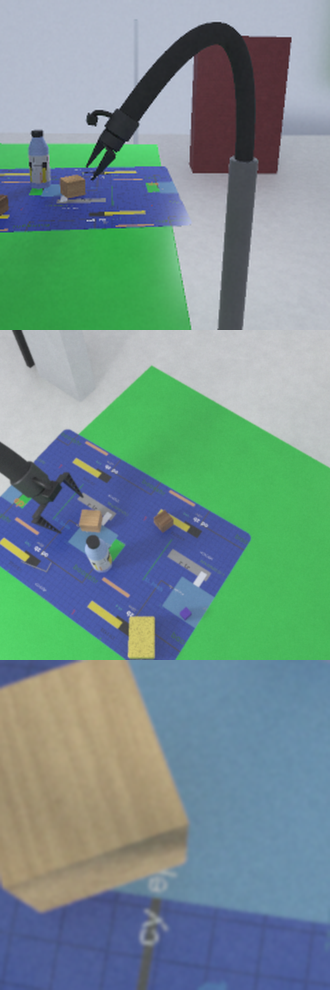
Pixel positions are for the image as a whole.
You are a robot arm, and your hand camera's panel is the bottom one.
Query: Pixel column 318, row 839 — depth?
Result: approximately 17.4 centimetres
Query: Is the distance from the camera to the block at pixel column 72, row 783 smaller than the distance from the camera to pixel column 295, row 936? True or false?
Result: true
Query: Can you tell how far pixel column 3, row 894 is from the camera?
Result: approximately 17.1 centimetres
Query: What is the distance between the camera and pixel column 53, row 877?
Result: approximately 13.7 centimetres
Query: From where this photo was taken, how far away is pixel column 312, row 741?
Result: approximately 18.3 centimetres
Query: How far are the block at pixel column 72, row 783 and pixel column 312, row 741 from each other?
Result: approximately 8.3 centimetres
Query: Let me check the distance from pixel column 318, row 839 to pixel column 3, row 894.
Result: approximately 9.4 centimetres
